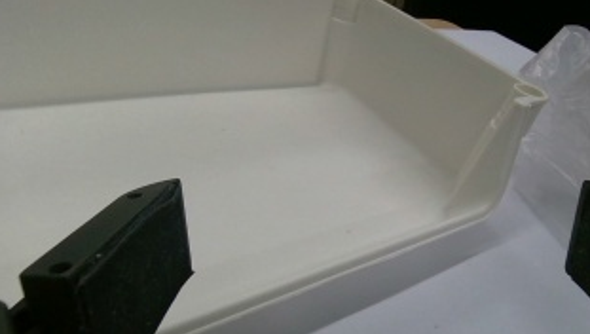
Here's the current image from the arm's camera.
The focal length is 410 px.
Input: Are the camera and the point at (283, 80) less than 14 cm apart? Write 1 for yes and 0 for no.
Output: 0
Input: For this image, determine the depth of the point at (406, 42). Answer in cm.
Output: The point at (406, 42) sits about 29.0 cm away.
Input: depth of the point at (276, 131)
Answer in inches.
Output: Maybe 11.4 in.
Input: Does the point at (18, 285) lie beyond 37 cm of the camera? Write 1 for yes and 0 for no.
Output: 0
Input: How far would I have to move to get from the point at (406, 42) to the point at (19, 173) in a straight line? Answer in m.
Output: Somewhere around 0.244 m.
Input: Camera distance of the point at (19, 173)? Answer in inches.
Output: Maybe 8.5 in.
